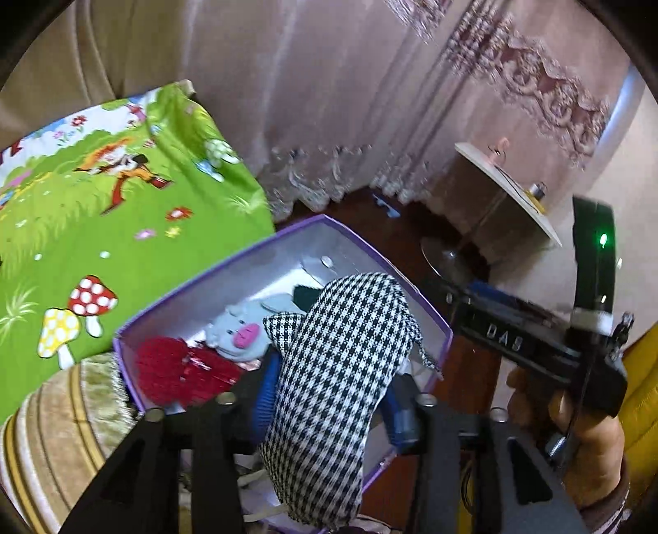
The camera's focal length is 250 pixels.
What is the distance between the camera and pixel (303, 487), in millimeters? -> Approximately 71 millimeters.
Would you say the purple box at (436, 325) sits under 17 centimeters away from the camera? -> No.
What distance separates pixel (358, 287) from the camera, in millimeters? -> Approximately 105 millimeters.
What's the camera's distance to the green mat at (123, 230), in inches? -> Approximately 8.9 inches.
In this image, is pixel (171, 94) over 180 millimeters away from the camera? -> Yes.
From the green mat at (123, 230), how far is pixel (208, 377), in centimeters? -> Approximately 19.9 centimeters.
